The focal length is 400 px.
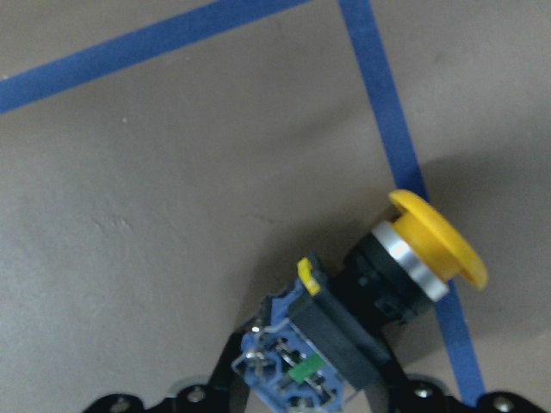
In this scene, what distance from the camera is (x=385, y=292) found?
0.118m

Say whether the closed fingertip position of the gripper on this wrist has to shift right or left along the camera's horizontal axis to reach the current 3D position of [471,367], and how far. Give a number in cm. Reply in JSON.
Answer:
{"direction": "right", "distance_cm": 6.2}

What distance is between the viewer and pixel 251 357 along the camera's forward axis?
0.428ft

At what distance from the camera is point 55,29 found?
0.131 meters

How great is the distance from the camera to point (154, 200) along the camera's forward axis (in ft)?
0.455

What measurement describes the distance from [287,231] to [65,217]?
0.257 ft

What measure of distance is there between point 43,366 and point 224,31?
0.137 metres

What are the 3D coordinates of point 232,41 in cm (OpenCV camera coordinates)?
(-1.5, -5.5, 13.3)

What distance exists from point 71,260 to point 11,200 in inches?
1.14

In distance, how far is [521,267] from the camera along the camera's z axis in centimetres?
14.7

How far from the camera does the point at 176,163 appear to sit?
0.137m

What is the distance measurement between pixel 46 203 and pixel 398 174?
12.3 cm

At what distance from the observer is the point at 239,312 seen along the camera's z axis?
146 mm

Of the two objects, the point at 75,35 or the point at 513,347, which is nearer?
the point at 75,35

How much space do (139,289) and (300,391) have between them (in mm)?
66

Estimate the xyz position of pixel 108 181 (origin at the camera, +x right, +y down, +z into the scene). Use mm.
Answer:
(-59, -9, 138)

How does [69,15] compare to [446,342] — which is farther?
[446,342]

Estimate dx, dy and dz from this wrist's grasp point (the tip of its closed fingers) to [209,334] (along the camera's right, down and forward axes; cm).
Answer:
(-3.7, -1.1, -1.4)

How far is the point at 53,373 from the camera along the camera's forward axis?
5.79 inches

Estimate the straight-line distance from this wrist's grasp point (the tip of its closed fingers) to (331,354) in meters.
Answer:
0.044

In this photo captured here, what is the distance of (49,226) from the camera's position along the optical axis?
139 millimetres

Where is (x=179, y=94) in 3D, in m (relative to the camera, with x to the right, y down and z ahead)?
(-0.034, -0.038, 0.135)

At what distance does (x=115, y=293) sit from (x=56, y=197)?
0.040m

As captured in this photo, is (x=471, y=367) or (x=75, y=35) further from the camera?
(x=471, y=367)
